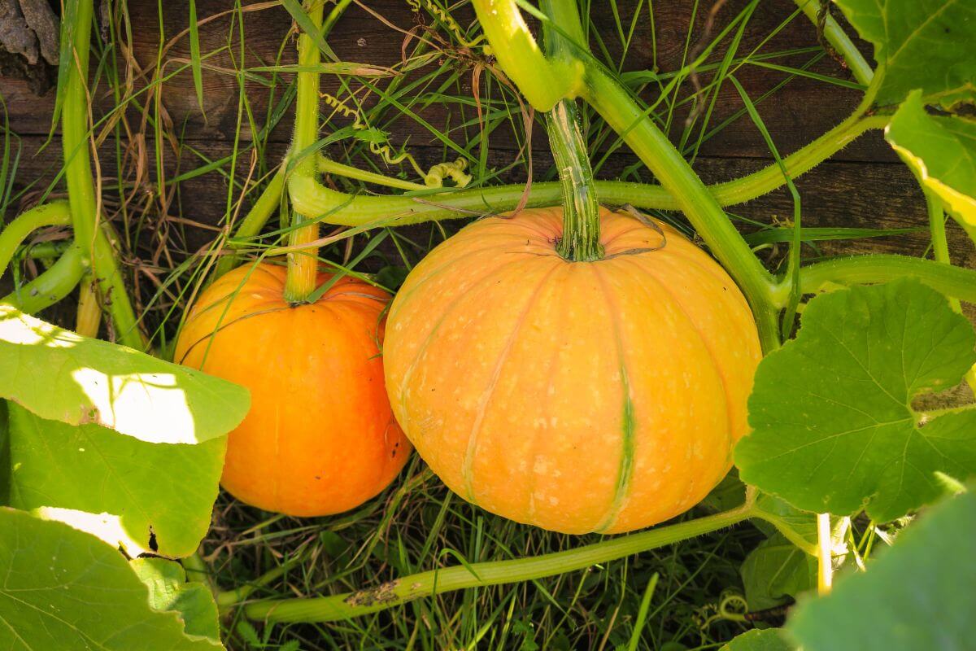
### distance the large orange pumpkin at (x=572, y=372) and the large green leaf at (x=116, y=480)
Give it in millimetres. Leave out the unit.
338

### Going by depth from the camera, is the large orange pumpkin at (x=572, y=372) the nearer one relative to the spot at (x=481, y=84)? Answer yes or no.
Yes.

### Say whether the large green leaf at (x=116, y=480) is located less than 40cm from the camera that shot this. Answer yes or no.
No.

